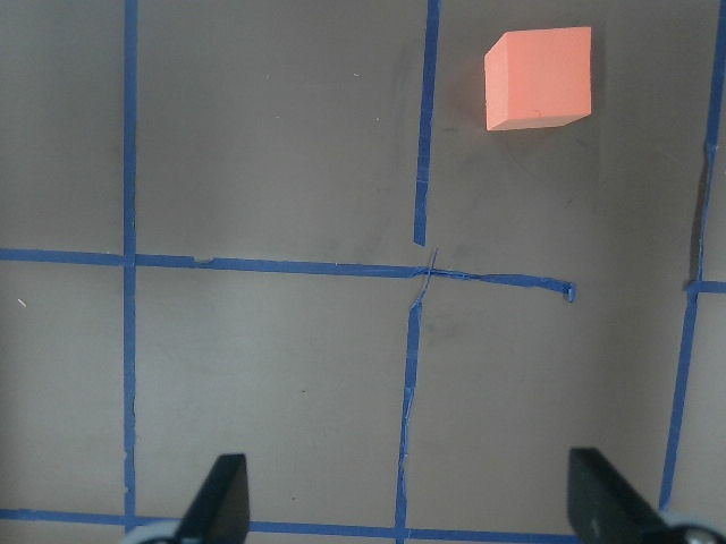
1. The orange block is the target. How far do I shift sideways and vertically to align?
The end effector points straight at the orange block after shifting 10.6 centimeters right and 18.0 centimeters up.
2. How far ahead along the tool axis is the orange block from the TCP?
Ignoring sideways offset, the orange block is ahead of the fingertips along the gripper's pointing direction by 23.2 centimeters.
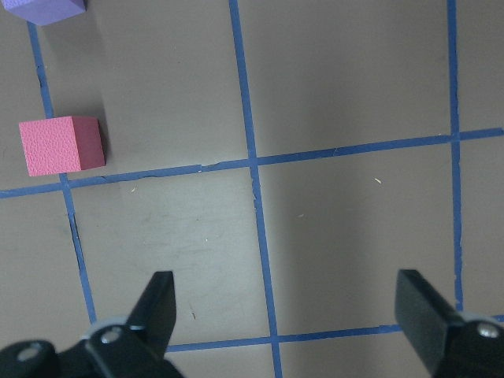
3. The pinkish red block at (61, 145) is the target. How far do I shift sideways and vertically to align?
The end effector points straight at the pinkish red block at (61, 145) after shifting 22.7 centimeters left and 3.5 centimeters up.
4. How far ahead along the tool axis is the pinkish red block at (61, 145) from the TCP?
Ignoring sideways offset, the pinkish red block at (61, 145) is ahead of the fingertips along the gripper's pointing direction by 24.0 centimeters.
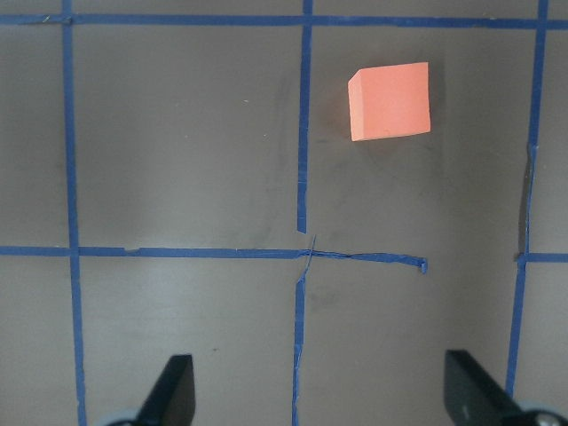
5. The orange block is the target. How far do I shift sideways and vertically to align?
The end effector points straight at the orange block after shifting 7.7 centimeters right and 13.2 centimeters up.
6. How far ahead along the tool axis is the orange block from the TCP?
Ignoring sideways offset, the orange block is ahead of the fingertips along the gripper's pointing direction by 22.0 centimeters.
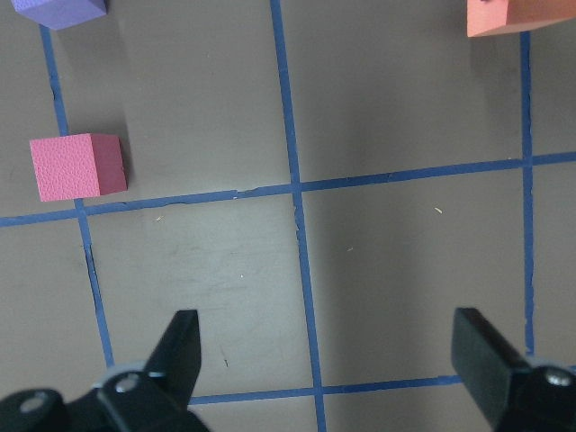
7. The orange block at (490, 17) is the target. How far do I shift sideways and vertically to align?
The end effector points straight at the orange block at (490, 17) after shifting 14.8 centimeters right and 16.1 centimeters up.
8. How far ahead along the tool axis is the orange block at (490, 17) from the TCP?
Ignoring sideways offset, the orange block at (490, 17) is ahead of the fingertips along the gripper's pointing direction by 23.6 centimeters.
